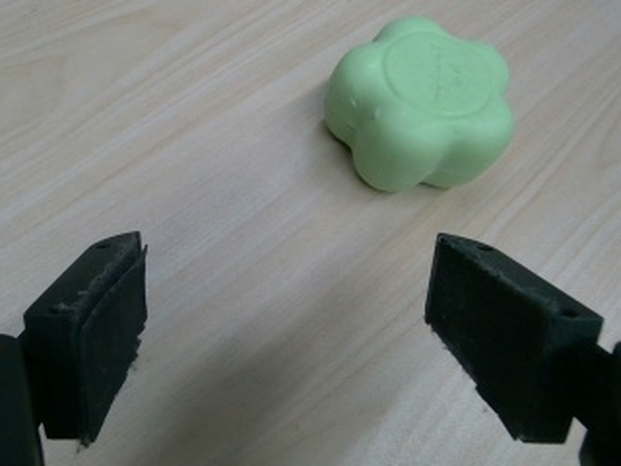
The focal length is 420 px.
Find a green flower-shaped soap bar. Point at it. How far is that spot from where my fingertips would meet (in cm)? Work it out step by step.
Where the fingertips would meet: at (286, 261), depth ~ 11.4 cm
Green flower-shaped soap bar: at (418, 111), depth ~ 13.6 cm
Ahead = object depth - fingertip depth = 13.6 - 11.4 = 2.2 cm
Right of the fingertips ~ 4.5 cm
Down from the fingertips ~ -4.7 cm
Distance = sqrt(ahead**2 + right**2 + down**2) = sqrt(2.2**2 + 4.5**2 + (-4.7)**2) = 6.9 cm
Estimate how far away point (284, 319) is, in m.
0.144
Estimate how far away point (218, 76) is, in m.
0.183
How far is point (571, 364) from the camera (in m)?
0.067
